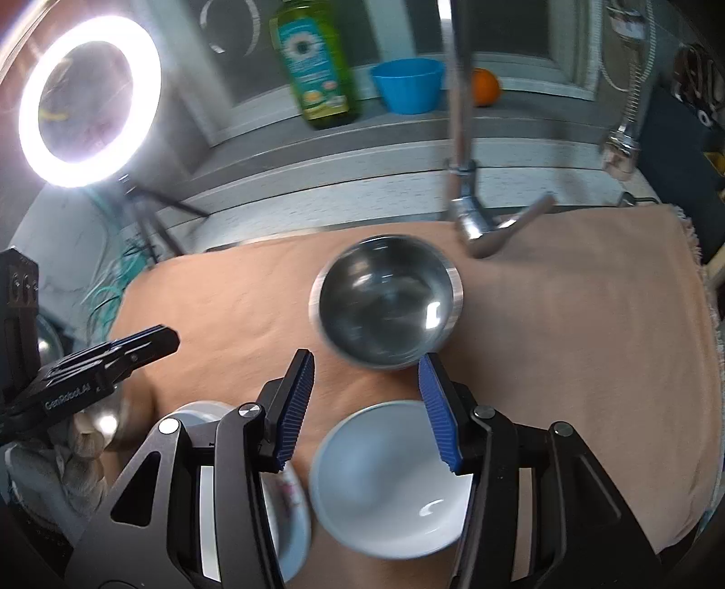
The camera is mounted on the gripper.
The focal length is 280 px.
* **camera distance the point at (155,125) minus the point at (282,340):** 4 cm
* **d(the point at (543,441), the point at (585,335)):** 21 cm
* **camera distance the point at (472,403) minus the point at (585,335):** -12 cm
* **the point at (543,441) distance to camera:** 6 cm
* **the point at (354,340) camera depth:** 22 cm
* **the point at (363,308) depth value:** 24 cm
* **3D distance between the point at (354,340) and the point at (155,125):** 48 cm
